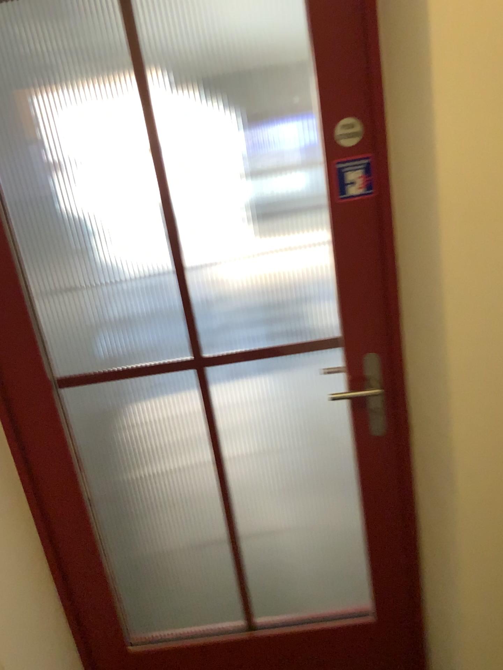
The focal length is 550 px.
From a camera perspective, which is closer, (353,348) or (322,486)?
(353,348)

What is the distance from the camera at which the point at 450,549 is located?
3.90 ft

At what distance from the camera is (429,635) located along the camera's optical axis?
151cm

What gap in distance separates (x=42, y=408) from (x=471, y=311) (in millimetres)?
1049

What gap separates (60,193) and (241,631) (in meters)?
1.36

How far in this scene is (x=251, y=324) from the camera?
1.44m

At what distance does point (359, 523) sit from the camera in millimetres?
2416

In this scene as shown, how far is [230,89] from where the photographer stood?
1.24 m

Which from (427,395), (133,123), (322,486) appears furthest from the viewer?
(322,486)

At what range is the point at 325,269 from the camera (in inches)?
54.1

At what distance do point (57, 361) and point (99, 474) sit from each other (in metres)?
1.41

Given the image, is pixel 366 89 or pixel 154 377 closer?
pixel 366 89

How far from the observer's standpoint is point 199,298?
1417 millimetres

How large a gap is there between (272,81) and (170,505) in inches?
83.1

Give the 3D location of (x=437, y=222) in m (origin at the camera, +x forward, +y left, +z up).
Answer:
(0.95, -0.32, 0.19)

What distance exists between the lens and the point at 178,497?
273 centimetres

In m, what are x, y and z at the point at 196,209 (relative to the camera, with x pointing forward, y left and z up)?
(1.33, 0.13, 0.30)

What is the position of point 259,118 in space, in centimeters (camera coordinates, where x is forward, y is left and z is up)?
(126, -2, 49)

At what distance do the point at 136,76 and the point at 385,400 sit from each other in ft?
3.20

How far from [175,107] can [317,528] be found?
1858 millimetres

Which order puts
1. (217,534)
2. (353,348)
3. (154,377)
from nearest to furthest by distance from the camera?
(353,348) → (154,377) → (217,534)

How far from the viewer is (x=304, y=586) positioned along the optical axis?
2139 millimetres
